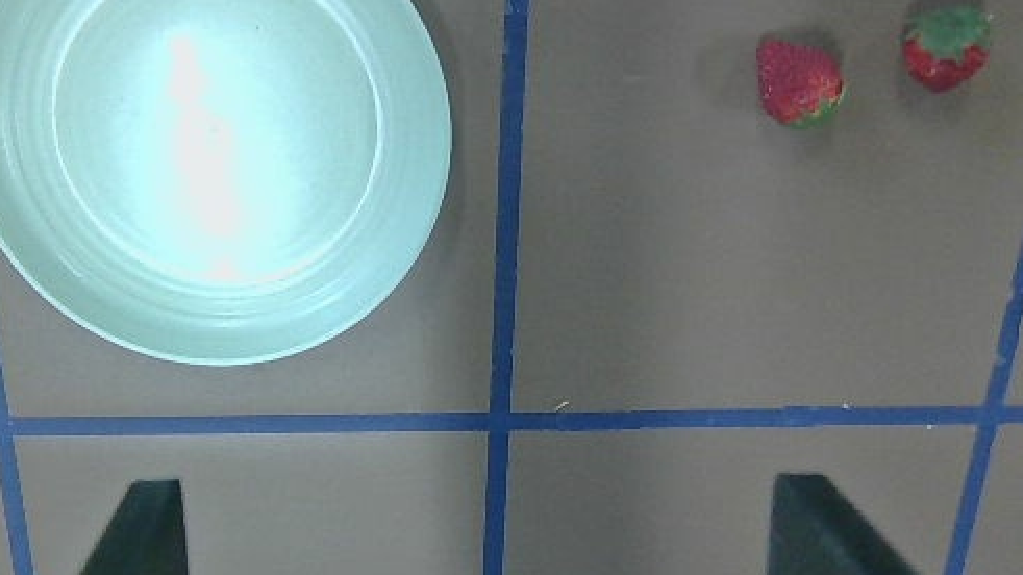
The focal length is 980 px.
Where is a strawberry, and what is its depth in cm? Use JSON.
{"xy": [799, 76], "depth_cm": 38.8}
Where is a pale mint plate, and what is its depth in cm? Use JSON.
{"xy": [207, 107], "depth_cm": 40.6}
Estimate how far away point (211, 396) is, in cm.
46.2
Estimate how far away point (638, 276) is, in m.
0.443
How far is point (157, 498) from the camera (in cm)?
13.5
